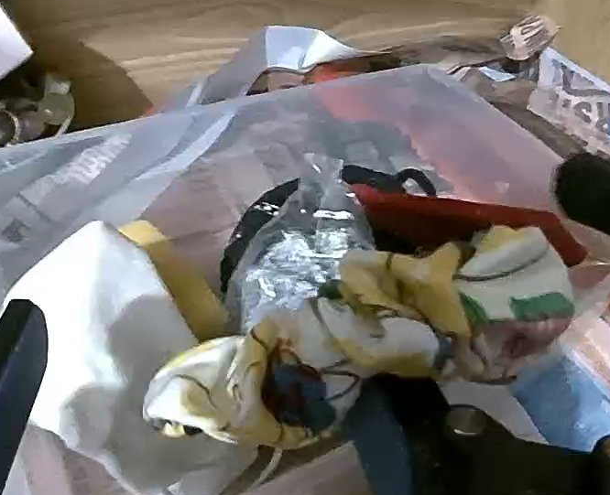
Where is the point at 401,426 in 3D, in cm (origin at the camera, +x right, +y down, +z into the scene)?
(1.6, 2.9, 8.7)

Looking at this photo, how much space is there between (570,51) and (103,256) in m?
0.45

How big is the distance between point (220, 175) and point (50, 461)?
182 mm

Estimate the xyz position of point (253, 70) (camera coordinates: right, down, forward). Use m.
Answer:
(-0.033, -0.118, 0.363)

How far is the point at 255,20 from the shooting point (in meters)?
0.36

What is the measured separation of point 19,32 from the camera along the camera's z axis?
229 millimetres

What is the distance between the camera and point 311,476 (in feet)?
0.41

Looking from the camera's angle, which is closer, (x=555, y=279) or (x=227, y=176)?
(x=555, y=279)

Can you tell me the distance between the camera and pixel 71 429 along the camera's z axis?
133 millimetres

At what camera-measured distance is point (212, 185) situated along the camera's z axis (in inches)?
11.94

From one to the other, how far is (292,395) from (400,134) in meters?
0.26

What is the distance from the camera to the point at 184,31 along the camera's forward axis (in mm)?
343

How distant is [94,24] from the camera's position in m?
0.31

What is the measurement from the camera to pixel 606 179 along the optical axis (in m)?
0.13

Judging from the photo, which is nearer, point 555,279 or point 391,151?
point 555,279

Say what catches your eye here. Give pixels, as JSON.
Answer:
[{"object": "clear plastic bin", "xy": [370, 124]}]

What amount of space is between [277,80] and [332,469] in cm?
31.6

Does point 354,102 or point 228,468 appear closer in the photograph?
point 228,468
